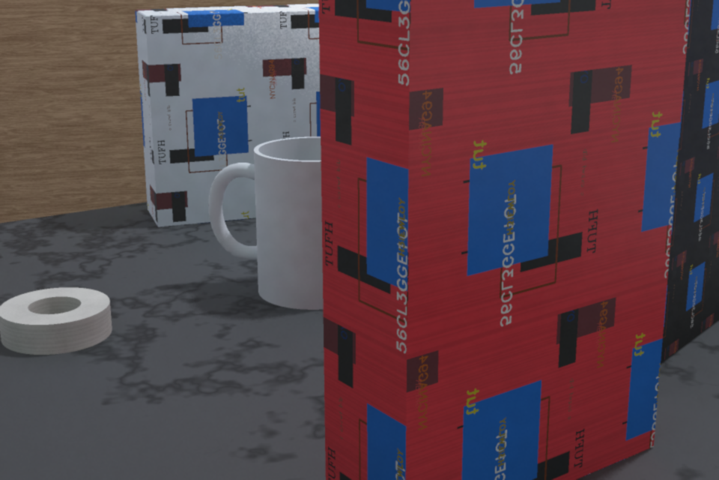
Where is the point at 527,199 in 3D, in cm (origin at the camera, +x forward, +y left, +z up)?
(43.3, -6.8, 1.6)

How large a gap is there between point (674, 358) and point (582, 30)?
271mm

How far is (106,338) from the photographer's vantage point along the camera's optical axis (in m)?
0.664

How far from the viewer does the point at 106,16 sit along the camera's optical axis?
3427 mm

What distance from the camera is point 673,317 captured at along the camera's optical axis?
24.60 inches

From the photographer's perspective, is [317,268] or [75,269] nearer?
[317,268]

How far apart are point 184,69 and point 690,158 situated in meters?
0.434

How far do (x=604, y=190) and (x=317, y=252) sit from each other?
0.907 ft

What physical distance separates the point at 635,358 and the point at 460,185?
14.8 cm

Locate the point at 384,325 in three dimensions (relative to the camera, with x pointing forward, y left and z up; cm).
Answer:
(42.3, -1.0, -3.4)

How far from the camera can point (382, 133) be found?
402mm

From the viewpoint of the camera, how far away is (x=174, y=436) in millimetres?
540

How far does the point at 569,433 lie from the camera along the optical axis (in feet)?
1.588

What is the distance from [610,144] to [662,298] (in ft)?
0.293

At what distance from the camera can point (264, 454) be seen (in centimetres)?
52.1

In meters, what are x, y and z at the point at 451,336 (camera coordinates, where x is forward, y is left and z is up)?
(0.426, -0.036, -0.038)

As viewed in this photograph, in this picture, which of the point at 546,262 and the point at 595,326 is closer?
the point at 546,262

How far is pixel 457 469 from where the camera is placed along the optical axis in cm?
44.6

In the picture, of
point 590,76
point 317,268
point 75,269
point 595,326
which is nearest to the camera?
point 590,76

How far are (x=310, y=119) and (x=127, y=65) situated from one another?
2.698 metres

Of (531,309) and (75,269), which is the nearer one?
(531,309)

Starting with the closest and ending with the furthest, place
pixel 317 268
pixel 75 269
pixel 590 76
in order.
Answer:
1. pixel 590 76
2. pixel 317 268
3. pixel 75 269

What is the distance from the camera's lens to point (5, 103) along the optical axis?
3.453m
